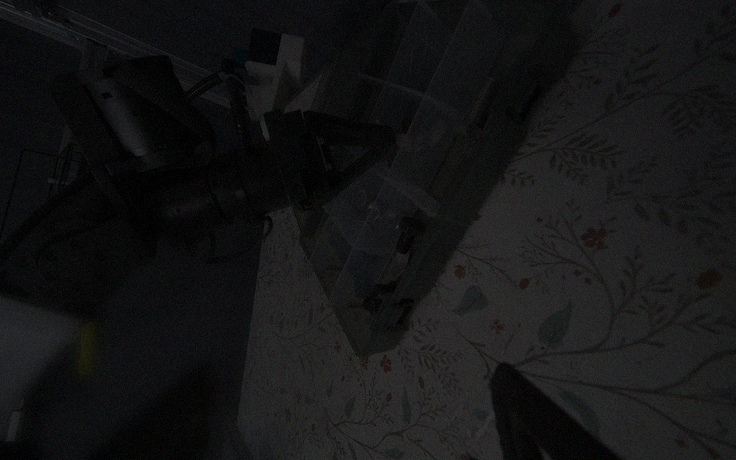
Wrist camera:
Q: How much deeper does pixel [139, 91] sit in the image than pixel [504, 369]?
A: approx. 2.7 inches
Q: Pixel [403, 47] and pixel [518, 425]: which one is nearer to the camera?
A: pixel [518, 425]
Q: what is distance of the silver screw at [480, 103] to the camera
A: approx. 9.2 inches
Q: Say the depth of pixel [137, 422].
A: approx. 2.6 inches
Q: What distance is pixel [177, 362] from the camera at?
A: approx. 24.6 inches
